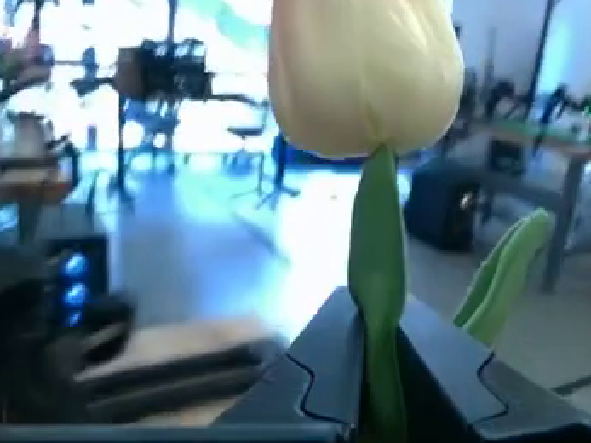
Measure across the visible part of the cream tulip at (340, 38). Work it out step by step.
Physical span ≈ 3.1 cm
Endpoints: (271, 38), (455, 38)
Span in pixels = 455 - 271 = 184 px
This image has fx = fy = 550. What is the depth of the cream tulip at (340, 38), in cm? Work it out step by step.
Distance from the camera = focal length · physical span / span in pixels = 550 · 3.1 / 184 = 9.3 cm
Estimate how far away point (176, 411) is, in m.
0.60
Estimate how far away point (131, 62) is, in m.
3.77
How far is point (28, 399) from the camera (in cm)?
35.7
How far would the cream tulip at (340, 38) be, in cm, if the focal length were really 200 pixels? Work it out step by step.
Distance from the camera = focal length · physical span / span in pixels = 200 · 3.1 / 184 = 3.4 cm
